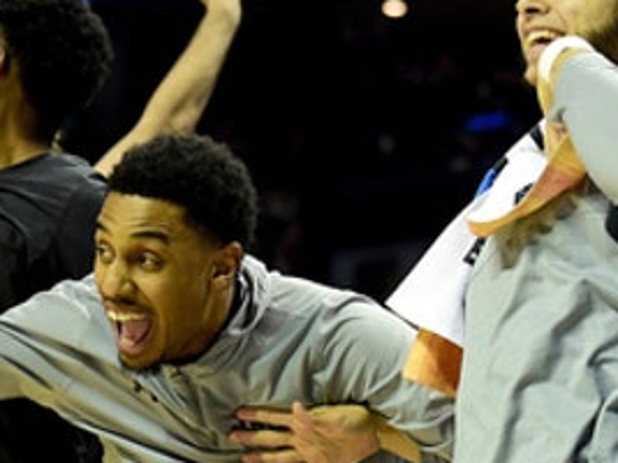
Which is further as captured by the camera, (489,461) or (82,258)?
(82,258)

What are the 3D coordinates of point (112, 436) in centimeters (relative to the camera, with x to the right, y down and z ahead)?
(-35, 37, 398)

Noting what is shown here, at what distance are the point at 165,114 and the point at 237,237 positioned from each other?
5.55ft

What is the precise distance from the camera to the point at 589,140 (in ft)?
9.85

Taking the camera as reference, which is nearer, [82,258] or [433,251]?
[433,251]

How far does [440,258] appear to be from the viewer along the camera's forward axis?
137 inches

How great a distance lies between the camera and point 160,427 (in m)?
3.94

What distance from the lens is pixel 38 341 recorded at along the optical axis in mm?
3968

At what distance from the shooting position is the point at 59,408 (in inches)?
157

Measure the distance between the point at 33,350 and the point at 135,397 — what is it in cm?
20

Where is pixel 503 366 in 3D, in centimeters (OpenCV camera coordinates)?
(27, 19, 317)

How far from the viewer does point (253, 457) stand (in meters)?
3.85

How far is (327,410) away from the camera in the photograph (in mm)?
3807

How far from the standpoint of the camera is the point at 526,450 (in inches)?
122

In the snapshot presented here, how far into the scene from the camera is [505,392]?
3145mm

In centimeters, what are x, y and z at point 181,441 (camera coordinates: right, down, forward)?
(-23, 37, 393)

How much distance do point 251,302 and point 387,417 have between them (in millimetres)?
337

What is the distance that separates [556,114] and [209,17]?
2467 millimetres

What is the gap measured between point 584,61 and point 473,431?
55 cm

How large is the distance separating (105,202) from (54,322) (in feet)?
0.81

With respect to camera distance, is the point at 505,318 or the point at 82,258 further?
the point at 82,258
